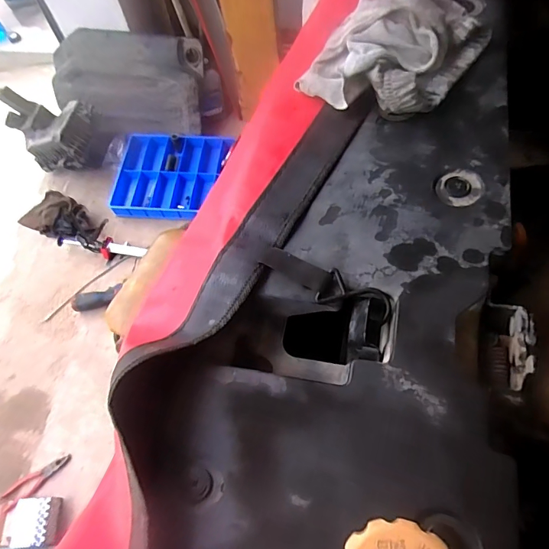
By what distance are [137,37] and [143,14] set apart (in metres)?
0.080

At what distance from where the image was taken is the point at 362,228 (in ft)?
1.085

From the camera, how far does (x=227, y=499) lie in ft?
0.867

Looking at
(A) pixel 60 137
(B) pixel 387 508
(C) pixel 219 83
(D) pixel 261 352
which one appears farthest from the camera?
(C) pixel 219 83

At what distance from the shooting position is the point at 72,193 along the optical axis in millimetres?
1640

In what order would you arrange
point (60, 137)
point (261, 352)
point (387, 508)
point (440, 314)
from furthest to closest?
point (60, 137) → point (261, 352) → point (440, 314) → point (387, 508)

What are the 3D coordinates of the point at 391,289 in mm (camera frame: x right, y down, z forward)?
(82, 10, 304)

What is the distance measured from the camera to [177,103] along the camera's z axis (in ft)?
5.443

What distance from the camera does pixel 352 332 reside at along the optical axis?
11.66 inches

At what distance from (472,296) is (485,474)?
11.1 centimetres

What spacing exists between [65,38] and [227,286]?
167.9 centimetres

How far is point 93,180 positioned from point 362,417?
162.5 cm

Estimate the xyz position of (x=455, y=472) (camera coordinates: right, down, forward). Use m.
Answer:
(0.103, 0.113, 0.247)

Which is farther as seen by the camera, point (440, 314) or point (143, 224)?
point (143, 224)

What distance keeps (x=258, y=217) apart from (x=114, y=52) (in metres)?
1.586

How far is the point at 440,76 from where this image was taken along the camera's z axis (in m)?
0.363

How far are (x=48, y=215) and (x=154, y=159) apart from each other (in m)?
0.436

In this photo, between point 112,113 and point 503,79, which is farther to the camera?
point 112,113

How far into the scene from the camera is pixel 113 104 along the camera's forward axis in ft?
5.464

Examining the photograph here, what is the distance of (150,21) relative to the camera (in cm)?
159.6

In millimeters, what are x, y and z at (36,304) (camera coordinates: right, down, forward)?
(-766, 97, 1393)

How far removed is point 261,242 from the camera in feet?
1.095

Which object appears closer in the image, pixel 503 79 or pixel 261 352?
pixel 261 352
